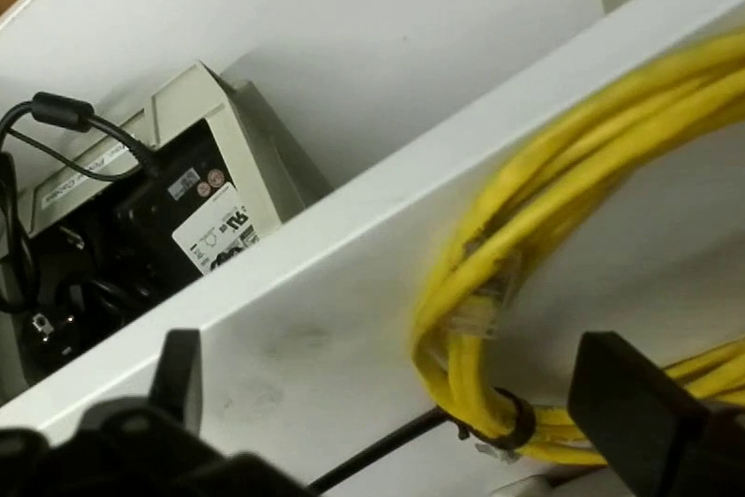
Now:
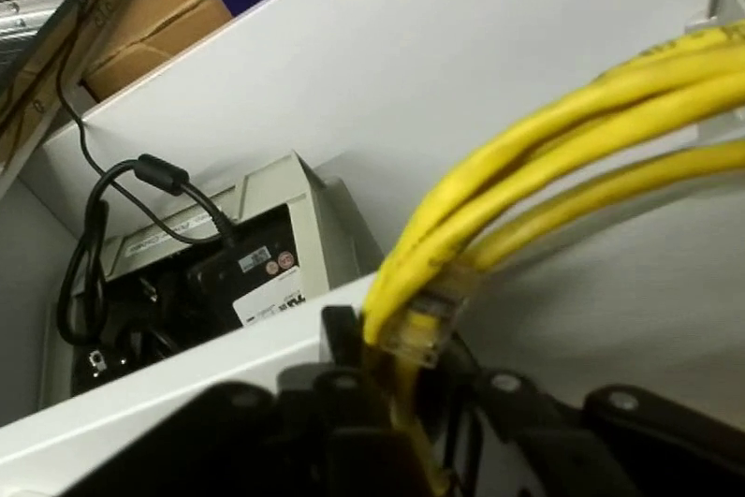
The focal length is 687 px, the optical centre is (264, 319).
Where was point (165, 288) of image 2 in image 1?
[93, 233]
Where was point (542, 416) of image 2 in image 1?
on the gripper
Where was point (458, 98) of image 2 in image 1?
out of view
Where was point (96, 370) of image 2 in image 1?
[44, 334]
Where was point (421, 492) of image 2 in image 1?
on the gripper
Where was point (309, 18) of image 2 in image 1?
out of view
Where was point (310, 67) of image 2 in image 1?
out of view
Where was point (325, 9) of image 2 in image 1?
out of view
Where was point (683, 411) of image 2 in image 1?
on the gripper
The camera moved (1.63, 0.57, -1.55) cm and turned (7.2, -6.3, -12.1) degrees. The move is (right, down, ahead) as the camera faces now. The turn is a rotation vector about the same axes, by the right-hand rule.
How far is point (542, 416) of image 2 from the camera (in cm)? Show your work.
Match in image 1: it moves with the camera, so can't triangulate
Estimated depth: about 11.6 cm
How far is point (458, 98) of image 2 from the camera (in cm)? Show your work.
Match in image 1: out of view, so can't triangulate
Estimated depth: about 45.8 cm
